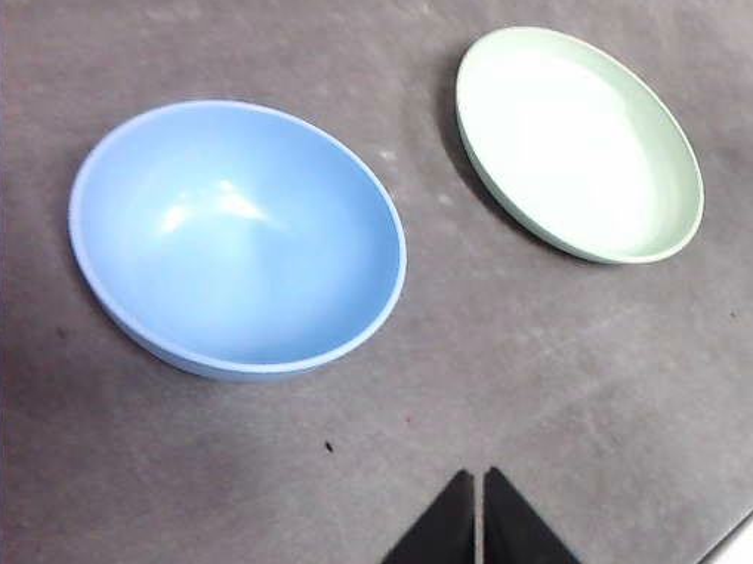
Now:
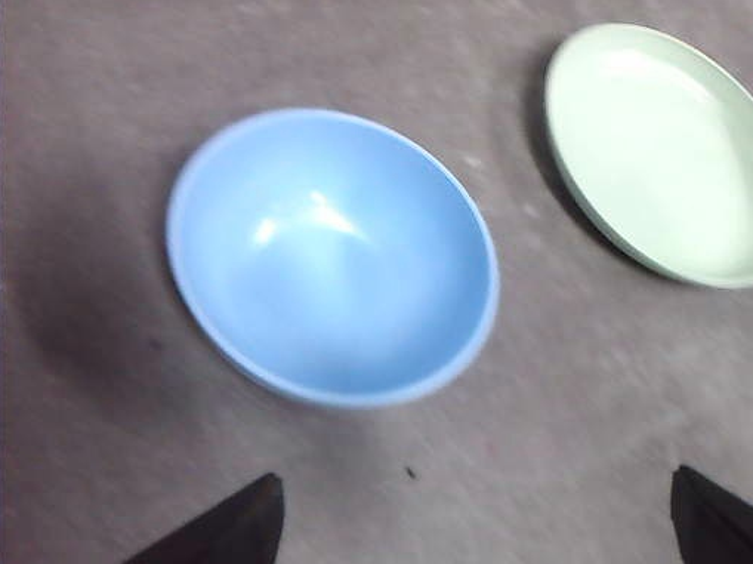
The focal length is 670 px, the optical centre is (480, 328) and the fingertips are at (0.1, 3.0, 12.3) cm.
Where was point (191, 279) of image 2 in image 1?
[94, 265]
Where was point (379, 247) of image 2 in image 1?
[288, 231]
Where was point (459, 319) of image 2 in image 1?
[369, 293]
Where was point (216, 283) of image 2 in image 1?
[121, 268]
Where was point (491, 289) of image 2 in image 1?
[402, 266]
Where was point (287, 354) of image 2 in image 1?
[196, 330]
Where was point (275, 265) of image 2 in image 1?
[182, 251]
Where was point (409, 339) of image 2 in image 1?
[321, 317]
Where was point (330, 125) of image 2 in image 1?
[236, 114]
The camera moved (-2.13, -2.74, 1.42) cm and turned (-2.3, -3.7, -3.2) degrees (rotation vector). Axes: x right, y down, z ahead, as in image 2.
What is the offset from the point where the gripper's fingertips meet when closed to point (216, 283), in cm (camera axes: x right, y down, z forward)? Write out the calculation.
Match in image 1: (121, 268)
Lens distortion: small
Corrected for the turn = (121, 268) rotated by (2.3, 3.7, 3.2) degrees = (178, 225)
Parallax in y = 225 - 283 = -58 px
Pixels from centre = 225 - 328 = -103 px
Depth = (focal length * move down - pixels from centre * move ahead) / parallax = (670 * (-2.74) - (-103) * 1.42) / (-58) = (-1835.8 - (-146.26)) / (-58) = -1689.54 / (-58) = 29.1 cm
Right of the camera = (x - centre x) * depth / focal length = (216 - 480) * 29.1 / 670 = -11.5 cm
Down from the camera = (y - centre y) * depth / focal length = (283 - 328) * 29.1 / 670 = -2.0 cm
Offset = (right, down, depth) - fingertips = (-11.5, -2.0, 29.1) - (0.1, 3.0, 12.3) = (-11.6, -5.0, 16.8) cm
Between the fingers? no
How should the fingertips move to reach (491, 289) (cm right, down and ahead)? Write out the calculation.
Match in image 1: (402, 266)
Lens distortion: small
Corrected for the turn = (402, 266) rotated by (2.3, 3.7, 3.2) degrees = (450, 236)
Parallax in y = 236 - 289 = -53 px
Pixels from centre = 236 - 328 = -92 px
Depth = (focal length * move down - pixels from centre * move ahead) / parallax = (670 * (-2.74) - (-92) * 1.42) / (-53) = (-1835.8 - (-130.64)) / (-53) = -1705.16 / (-53) = 32.2 cm
Right of the camera = (x - centre x) * depth / focal length = (491 - 480) * 32.2 / 670 = 0.5 cm
Down from the camera = (y - centre y) * depth / focal length = (289 - 328) * 32.2 / 670 = -1.9 cm
Offset = (right, down, depth) - fingertips = (0.5, -1.9, 32.2) - (0.1, 3.0, 12.3) = (0.4, -4.9, 19.9) cm
Between the fingers? no
